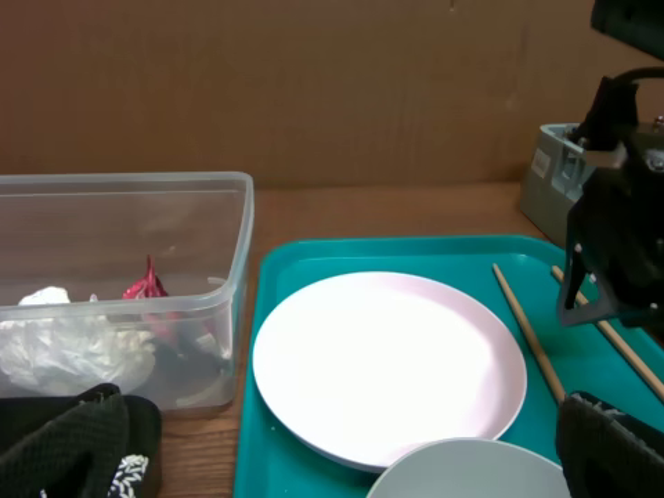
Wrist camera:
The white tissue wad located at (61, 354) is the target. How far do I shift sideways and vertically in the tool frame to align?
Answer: 6.1 in to the left, then 3.4 in down
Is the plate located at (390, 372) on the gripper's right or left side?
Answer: Right
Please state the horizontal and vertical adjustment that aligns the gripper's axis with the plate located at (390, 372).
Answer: 1.3 in to the right, then 5.7 in down
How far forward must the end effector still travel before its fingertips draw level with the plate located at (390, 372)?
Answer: 6.9 in
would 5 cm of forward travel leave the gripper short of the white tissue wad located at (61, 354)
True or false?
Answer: True
